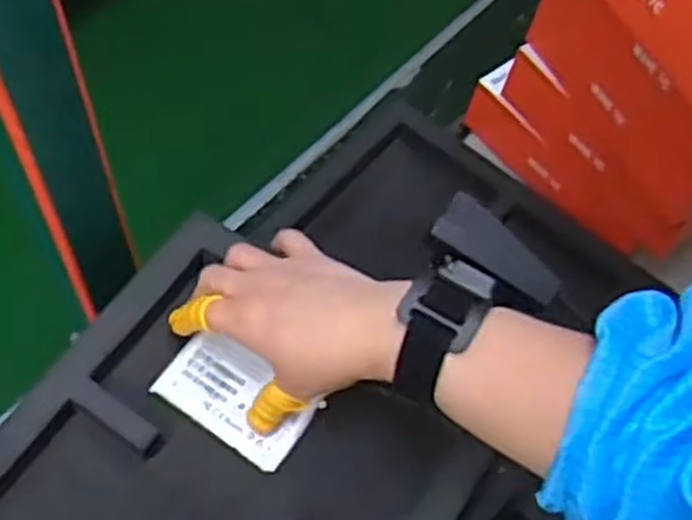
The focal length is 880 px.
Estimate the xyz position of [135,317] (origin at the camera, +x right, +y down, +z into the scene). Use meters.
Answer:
(-0.119, 0.033, 0.490)

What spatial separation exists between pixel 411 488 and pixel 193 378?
0.136 metres

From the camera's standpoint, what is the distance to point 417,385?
399mm

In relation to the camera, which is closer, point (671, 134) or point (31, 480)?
point (31, 480)

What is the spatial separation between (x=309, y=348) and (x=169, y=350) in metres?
0.108

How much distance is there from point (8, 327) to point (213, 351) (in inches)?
9.82

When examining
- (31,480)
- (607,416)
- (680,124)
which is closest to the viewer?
(607,416)

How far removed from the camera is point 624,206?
66.8cm

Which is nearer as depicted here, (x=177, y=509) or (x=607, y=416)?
(x=607, y=416)

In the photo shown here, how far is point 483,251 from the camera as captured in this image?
16.93 inches

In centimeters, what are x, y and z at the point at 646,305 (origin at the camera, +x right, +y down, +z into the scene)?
(12.6, 2.0, 38.0)

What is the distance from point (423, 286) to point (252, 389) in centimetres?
14.4

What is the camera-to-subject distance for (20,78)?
0.386 m

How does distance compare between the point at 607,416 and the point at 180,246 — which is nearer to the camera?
the point at 607,416

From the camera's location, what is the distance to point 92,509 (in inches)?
18.42

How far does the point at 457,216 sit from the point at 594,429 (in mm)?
128

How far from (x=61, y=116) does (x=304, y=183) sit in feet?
1.058

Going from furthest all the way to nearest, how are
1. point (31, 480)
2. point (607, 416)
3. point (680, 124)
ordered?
1. point (680, 124)
2. point (31, 480)
3. point (607, 416)

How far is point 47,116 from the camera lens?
414 mm

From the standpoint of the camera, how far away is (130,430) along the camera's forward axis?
45.6 cm

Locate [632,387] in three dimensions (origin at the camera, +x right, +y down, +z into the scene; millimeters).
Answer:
(108, 49, 342)

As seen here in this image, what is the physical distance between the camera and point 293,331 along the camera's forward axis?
0.432 m

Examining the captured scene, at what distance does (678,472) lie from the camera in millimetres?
329
